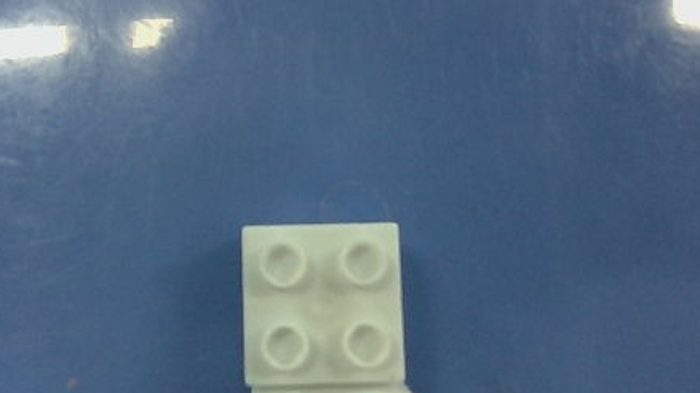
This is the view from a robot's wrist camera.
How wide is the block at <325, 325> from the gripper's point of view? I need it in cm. approx. 3.1 cm
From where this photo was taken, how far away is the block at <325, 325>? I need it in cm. approx. 14.8 cm
